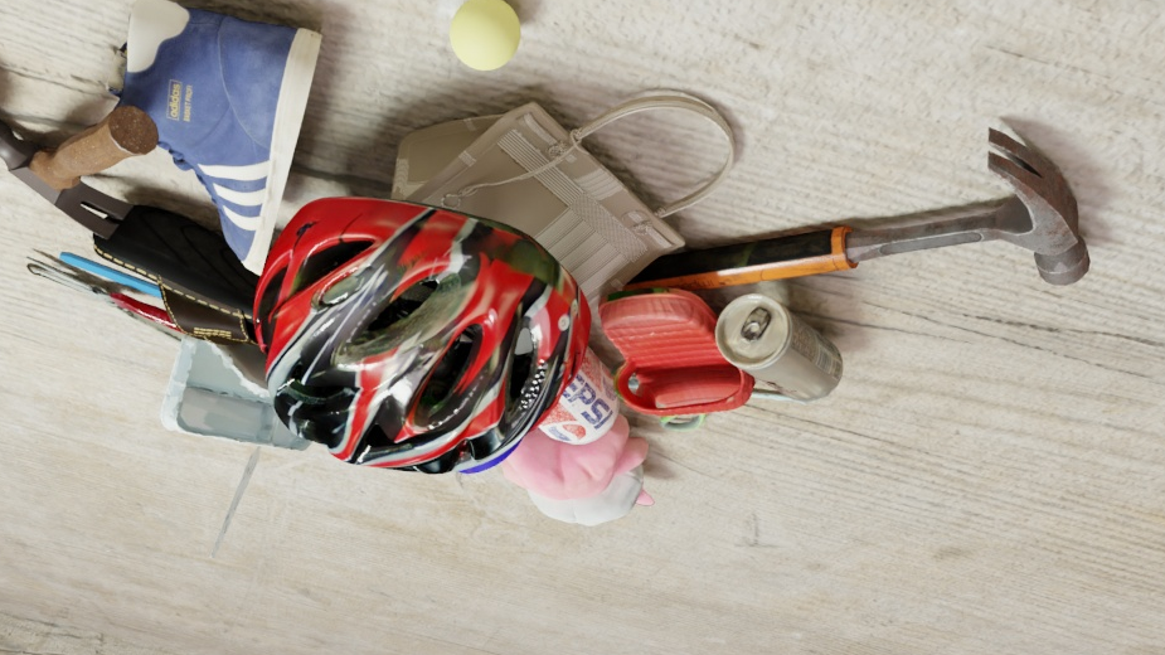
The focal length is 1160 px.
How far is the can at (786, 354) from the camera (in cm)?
85.1
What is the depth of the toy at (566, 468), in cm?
112.2
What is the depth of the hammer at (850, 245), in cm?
76.9
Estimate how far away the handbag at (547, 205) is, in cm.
75.9
